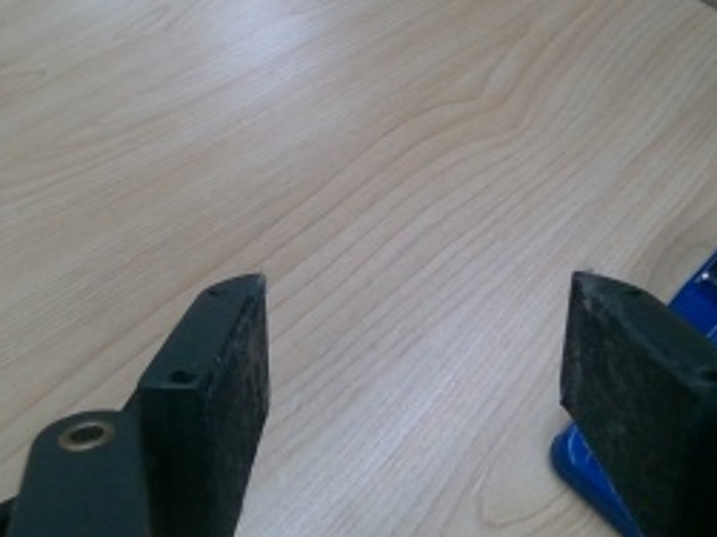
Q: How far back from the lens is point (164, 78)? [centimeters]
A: 29.5 centimeters.
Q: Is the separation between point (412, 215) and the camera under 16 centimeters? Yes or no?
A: No.
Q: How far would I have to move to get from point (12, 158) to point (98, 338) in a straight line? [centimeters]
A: 10.4 centimeters.
